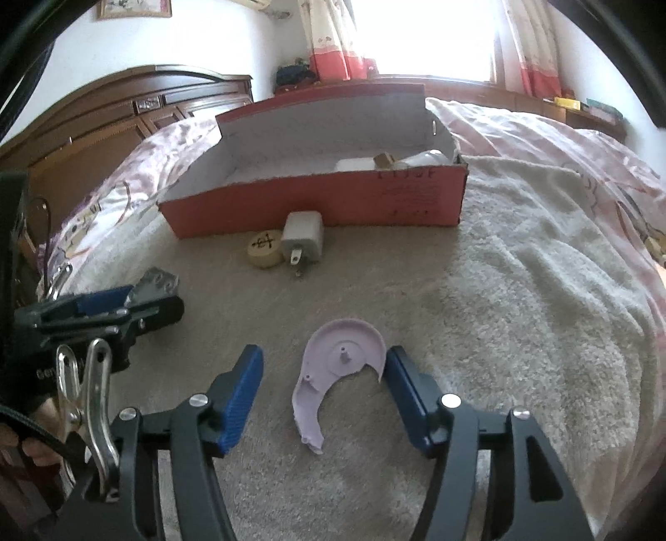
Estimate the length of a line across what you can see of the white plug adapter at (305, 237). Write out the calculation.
True size ≈ 2.7 cm
Opposite edges: (282, 236), (322, 239)
Apparent size = √((322 - 282)² + (239 - 236)²) = 40 px
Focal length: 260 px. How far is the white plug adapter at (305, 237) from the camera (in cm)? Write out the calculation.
Distance = focal length · true size / apparent size = 260 · 2.7 / 40 = 17.6 cm
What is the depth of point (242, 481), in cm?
9.2
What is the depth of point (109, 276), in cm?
22.4
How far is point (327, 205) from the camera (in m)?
0.182
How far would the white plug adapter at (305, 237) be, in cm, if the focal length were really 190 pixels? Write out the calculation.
Distance = focal length · true size / apparent size = 190 · 2.7 / 40 = 12.8 cm
